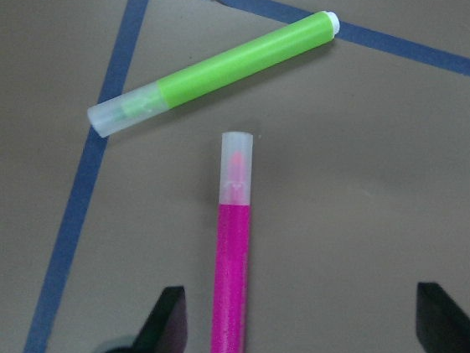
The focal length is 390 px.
### To shift a digital zoom from framing the pink pen at (235, 175) to framing the green pen at (306, 33), which horizontal direction must the view pan in the image, left or right?
Right

### Which direction, left or right, in the image should the green pen at (306, 33) be carried to place it onto the pink pen at (235, 175)?
Left

